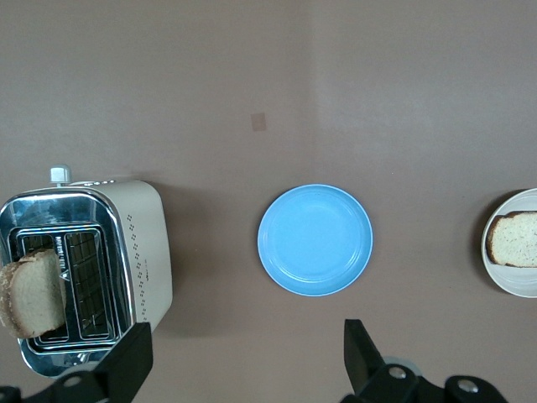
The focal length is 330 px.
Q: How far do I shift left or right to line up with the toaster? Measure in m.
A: left: 0.194 m
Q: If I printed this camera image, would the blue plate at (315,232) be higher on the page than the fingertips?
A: yes
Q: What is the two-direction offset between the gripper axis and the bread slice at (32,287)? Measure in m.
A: left: 0.274 m, down: 0.055 m
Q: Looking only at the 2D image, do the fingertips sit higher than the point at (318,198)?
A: no
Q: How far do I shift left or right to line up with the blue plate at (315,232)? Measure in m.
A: right: 0.088 m
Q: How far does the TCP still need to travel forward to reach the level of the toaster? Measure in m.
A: 0.230 m
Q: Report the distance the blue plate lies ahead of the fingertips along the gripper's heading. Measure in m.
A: 0.410 m
